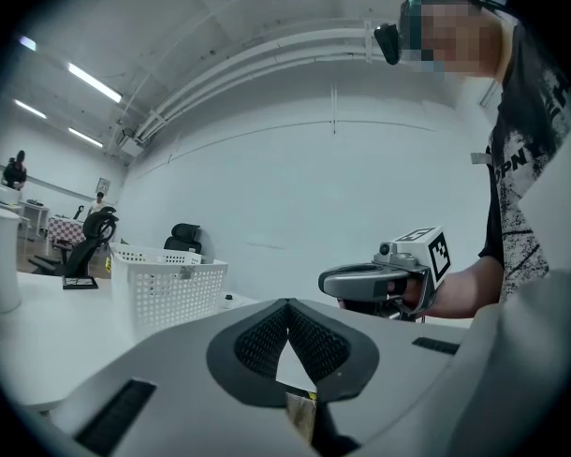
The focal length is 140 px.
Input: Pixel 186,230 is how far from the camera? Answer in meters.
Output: around 1.14 m
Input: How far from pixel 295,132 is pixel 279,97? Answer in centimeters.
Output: around 72 cm
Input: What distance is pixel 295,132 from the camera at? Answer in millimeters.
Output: around 1122 mm
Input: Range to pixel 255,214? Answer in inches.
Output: around 43 in
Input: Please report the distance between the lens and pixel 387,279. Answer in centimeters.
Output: around 13 cm
